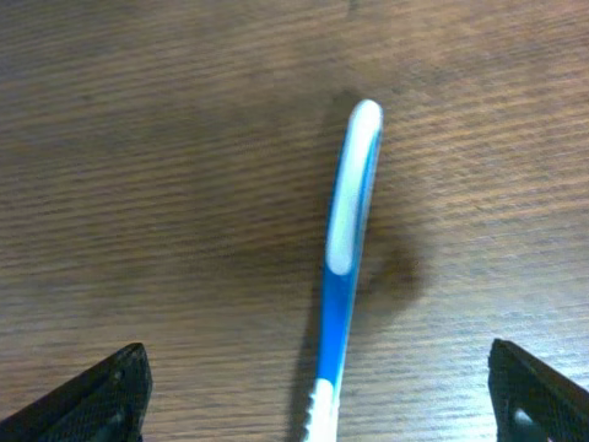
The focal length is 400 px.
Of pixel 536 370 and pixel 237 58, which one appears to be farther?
pixel 237 58

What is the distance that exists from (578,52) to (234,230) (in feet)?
0.379

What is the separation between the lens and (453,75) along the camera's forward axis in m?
0.117

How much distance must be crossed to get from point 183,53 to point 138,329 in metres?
0.089

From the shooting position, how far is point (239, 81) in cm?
12.3

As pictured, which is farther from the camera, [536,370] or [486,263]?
[486,263]

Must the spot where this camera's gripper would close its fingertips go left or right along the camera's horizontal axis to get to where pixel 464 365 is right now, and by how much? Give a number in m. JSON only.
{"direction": "right", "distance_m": 0.048}

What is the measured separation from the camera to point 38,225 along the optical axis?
0.433 feet

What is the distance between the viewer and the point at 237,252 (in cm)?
12.5

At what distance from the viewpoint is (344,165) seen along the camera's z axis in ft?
0.362

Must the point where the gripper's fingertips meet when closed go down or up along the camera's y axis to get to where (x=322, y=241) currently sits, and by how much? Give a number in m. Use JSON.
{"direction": "up", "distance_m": 0.028}

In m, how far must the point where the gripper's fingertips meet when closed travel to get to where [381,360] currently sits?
0.037

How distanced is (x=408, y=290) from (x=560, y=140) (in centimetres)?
6.3

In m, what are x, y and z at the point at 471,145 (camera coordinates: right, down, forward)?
(0.053, -0.023, 0.117)

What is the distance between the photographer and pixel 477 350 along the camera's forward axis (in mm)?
119

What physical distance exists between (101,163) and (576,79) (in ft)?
0.484

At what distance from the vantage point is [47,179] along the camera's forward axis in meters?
0.131

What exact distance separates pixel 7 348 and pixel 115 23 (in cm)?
11.2

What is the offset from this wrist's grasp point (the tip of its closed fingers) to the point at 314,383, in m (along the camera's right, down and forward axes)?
(0.003, 0.013, 0.021)

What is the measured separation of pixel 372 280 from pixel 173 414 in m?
0.078

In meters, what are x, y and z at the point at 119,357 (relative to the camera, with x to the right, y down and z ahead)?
(-0.037, 0.029, 0.085)

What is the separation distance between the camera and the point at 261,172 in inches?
4.87

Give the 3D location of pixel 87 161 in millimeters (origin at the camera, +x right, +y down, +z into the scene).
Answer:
(-66, -19, 129)

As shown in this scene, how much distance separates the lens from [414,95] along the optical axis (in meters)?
0.118
